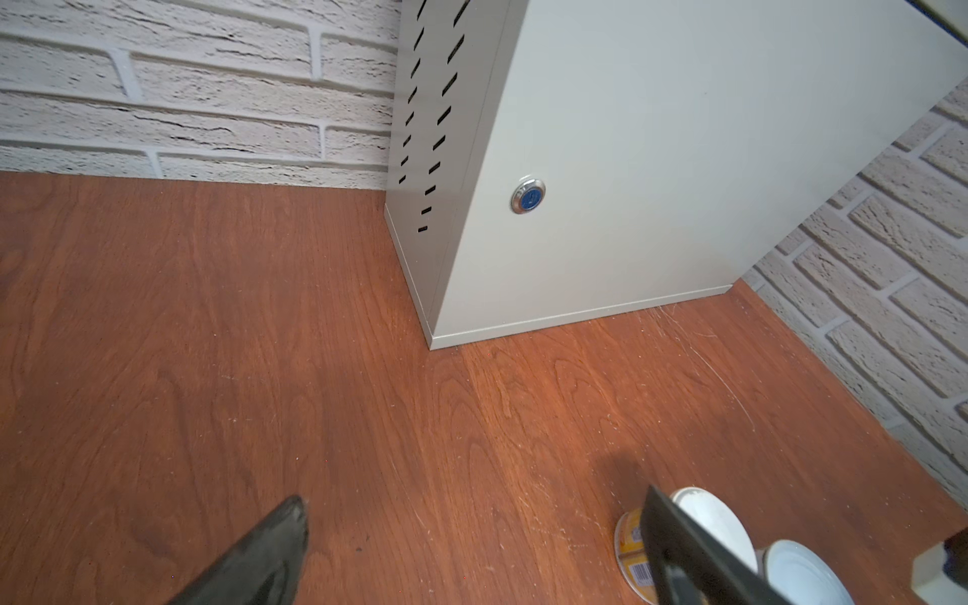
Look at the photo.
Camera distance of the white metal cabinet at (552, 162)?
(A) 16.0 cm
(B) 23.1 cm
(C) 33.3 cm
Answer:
(B) 23.1 cm
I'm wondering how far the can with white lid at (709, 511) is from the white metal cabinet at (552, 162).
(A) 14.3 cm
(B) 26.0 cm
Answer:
(B) 26.0 cm
